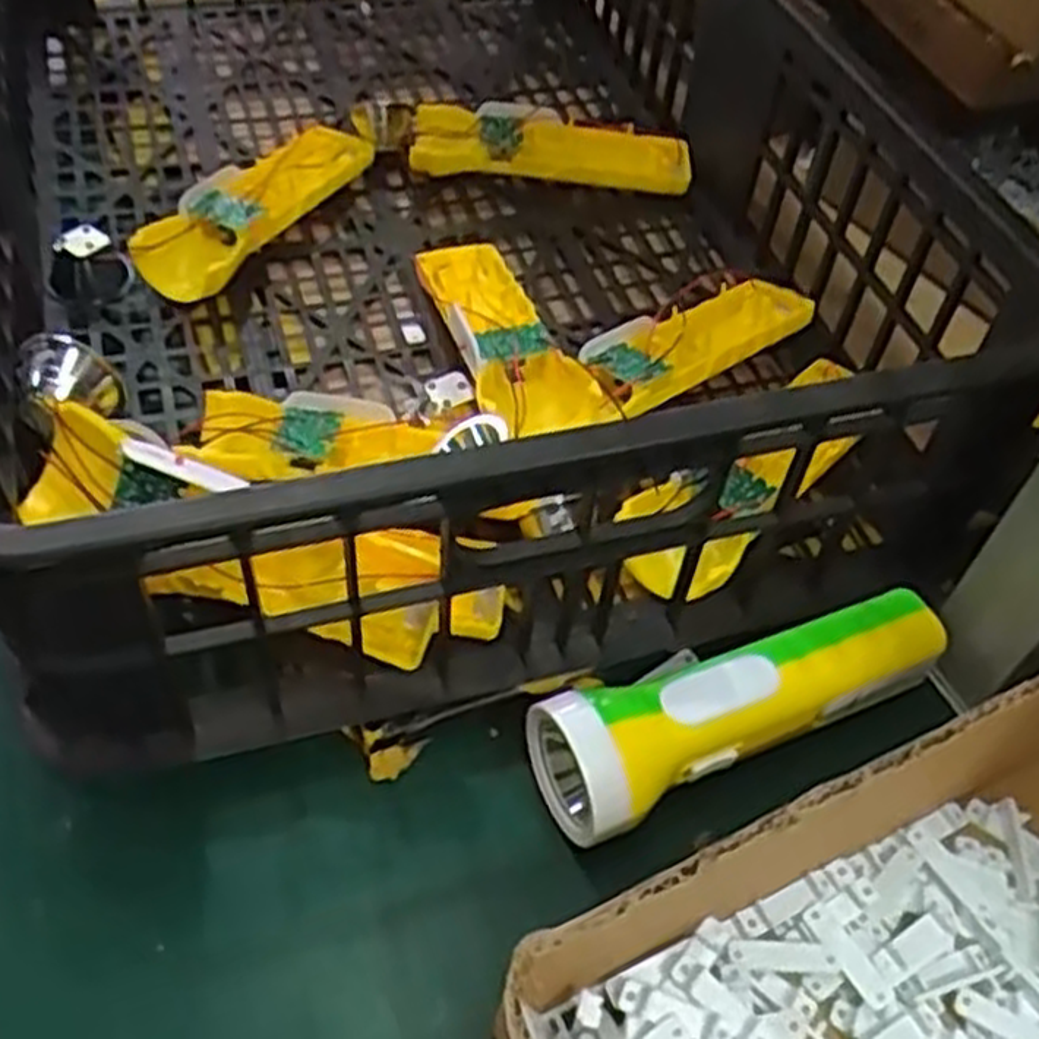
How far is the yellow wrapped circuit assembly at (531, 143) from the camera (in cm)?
64.6
